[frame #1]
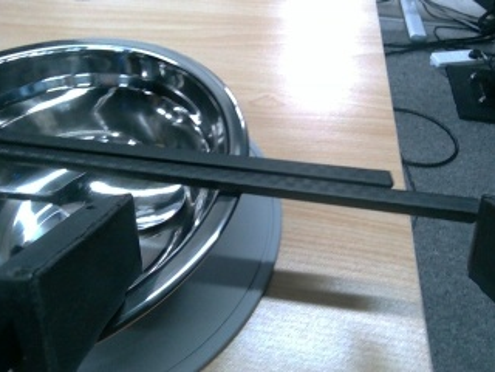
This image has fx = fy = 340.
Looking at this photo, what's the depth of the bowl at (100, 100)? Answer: Maybe 16.3 centimeters.
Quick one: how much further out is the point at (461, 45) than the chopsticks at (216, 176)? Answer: 128.0 centimeters farther.
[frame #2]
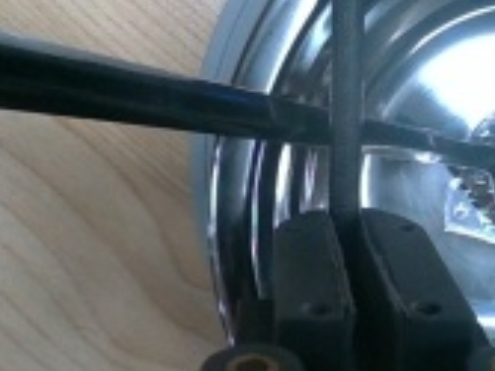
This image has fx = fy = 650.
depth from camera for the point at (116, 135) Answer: Estimated at 15.6 centimeters.
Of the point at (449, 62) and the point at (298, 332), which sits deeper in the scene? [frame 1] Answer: My answer is the point at (449, 62).
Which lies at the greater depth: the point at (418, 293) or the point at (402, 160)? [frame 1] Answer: The point at (402, 160) is the farther one.
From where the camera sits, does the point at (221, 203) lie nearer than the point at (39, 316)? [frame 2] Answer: Yes.
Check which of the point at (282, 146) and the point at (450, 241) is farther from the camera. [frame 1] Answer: That's the point at (450, 241).
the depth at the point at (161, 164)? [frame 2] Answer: 15.7 centimeters from the camera.
